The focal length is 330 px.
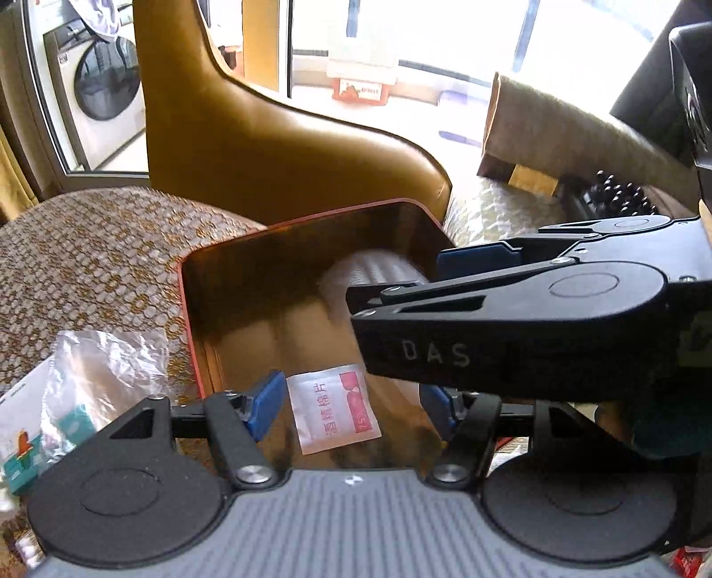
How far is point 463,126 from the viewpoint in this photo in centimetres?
163.0

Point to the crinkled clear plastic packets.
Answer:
(89, 382)

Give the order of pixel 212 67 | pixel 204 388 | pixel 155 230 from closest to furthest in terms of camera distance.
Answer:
pixel 204 388 → pixel 155 230 → pixel 212 67

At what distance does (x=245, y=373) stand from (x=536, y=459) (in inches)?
7.11

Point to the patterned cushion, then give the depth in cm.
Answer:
(89, 258), 26.4 cm

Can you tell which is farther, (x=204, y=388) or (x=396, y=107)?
(x=396, y=107)

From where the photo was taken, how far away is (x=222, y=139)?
50.6cm

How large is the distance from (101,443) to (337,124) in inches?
22.49

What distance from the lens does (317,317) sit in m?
0.23

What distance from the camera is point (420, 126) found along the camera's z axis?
5.426ft

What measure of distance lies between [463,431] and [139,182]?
121.4 cm

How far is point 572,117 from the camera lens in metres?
0.39

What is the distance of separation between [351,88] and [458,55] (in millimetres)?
761

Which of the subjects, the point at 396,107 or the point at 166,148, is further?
the point at 396,107

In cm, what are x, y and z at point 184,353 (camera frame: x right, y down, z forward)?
(-12.4, 4.2, 22.0)

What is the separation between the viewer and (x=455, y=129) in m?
1.60

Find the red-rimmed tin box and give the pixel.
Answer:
(192, 311)

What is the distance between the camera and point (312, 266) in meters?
0.24

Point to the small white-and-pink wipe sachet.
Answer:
(334,407)

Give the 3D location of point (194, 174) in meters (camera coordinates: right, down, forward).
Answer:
(-0.307, -0.236, 0.563)

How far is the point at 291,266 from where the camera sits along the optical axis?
0.23m
